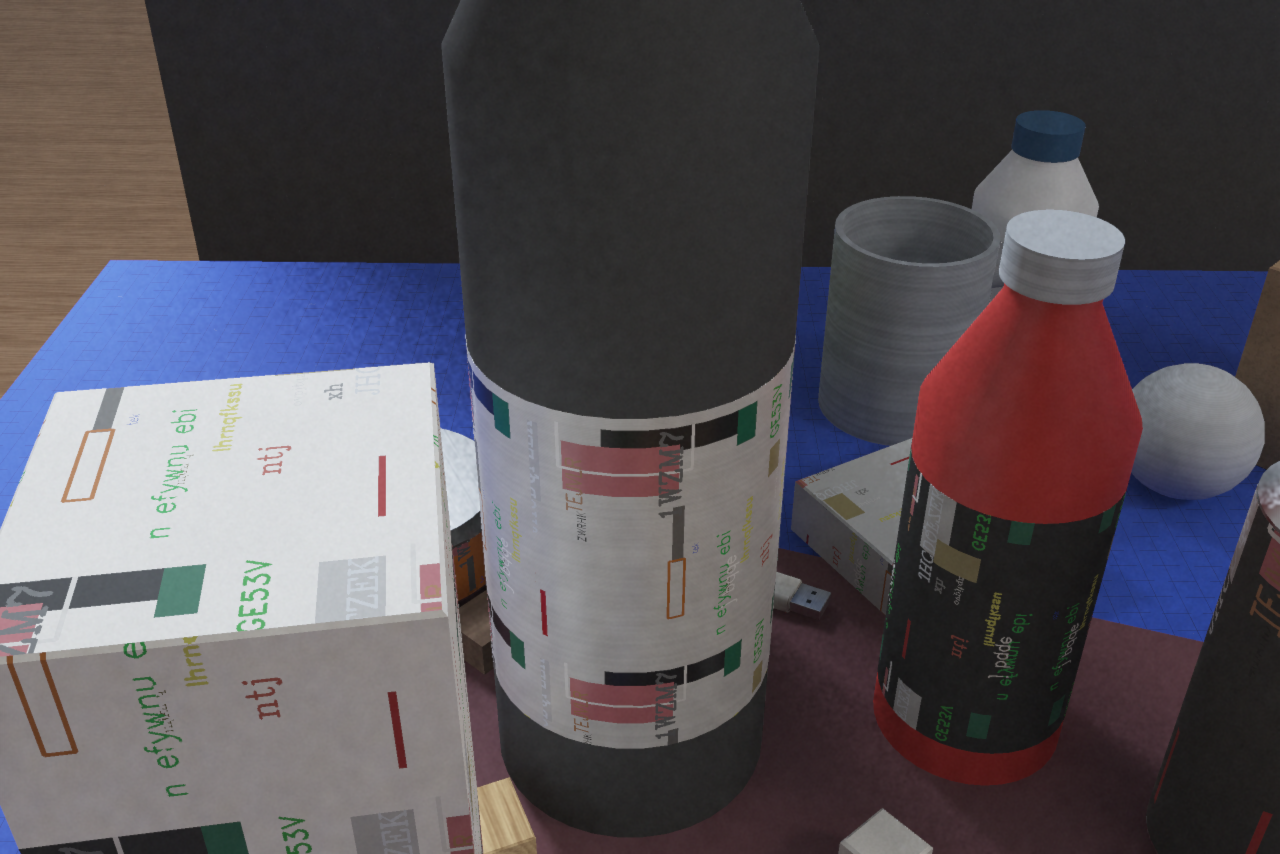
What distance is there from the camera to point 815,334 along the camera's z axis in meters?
0.654

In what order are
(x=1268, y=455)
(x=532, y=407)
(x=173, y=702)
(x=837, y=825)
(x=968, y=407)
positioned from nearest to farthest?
(x=173, y=702) < (x=532, y=407) < (x=968, y=407) < (x=837, y=825) < (x=1268, y=455)

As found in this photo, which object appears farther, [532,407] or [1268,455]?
[1268,455]

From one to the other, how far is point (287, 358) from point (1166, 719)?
42.7 centimetres

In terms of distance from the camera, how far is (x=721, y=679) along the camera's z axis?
0.366 metres

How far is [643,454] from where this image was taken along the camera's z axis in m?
0.311

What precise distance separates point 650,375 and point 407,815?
121mm

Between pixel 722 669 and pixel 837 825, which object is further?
pixel 837 825

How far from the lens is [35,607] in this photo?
19.3cm

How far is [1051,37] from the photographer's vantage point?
79.9cm

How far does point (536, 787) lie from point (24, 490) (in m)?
0.218

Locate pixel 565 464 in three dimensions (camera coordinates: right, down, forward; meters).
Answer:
(-0.019, 0.009, 0.317)

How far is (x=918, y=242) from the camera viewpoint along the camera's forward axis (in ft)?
1.924

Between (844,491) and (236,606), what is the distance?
33.5 centimetres

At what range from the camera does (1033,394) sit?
0.338m

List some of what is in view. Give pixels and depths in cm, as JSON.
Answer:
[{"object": "mug", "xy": [899, 306], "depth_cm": 53.3}]

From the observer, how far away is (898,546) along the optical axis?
0.395 metres

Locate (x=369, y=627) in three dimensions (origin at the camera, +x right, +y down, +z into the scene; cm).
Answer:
(-4.1, 3.0, 19.2)
